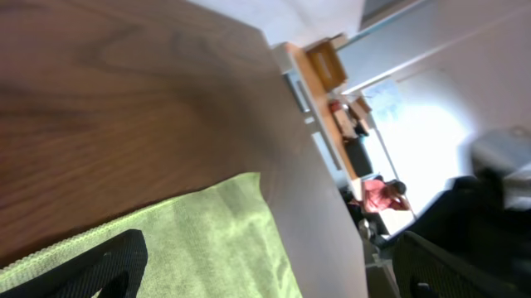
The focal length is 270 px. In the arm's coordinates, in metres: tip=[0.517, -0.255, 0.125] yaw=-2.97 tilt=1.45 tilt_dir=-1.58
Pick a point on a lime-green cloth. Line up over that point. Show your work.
Lime-green cloth: pixel (218, 257)
Spot straight below the gripper: below the picture
Gap right in the picture ~ 0.116 m
Gap up in the picture ~ 0.090 m
Picture right, in the arm's axes = (cos(yaw), sin(yaw)) = (cos(-2.97), sin(-2.97)) = (-0.985, -0.171)
Picture up, in the arm's axes = (-sin(yaw), cos(yaw)) = (0.171, -0.985)
Move = gap right * picture right + gap up * picture up = 0.116 * (-0.985, -0.171) + 0.090 * (0.171, -0.985) = (-0.099, -0.108) m
Goal = tip + move = (0.517, -0.255) + (-0.099, -0.108) = (0.418, -0.363) m
Distance to move = sqrt((-0.099)**2 + (-0.108)**2) = 0.147 m
Lined up to begin with (within 0.02 m)? 0.147 >= 0.02, so no
